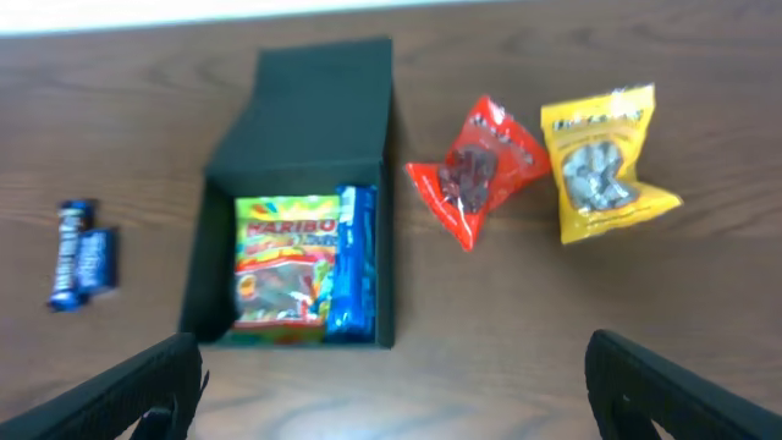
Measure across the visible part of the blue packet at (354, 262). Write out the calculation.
True size ≈ 3.9 cm
Edge pixels: (335, 261), (374, 263)
Size in the image = √((374 − 335)² + (263 − 261)²) = 39 px
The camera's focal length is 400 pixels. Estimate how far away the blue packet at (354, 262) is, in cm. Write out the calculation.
Distance = focal length × true size / size in the image = 400 × 3.9 / 39 = 40.0 cm
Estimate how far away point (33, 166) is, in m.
0.570
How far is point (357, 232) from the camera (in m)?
0.407
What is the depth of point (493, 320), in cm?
40.8
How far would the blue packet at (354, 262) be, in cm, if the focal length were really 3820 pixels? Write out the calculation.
Distance = focal length × true size / size in the image = 3820 × 3.9 / 39 = 382.0 cm
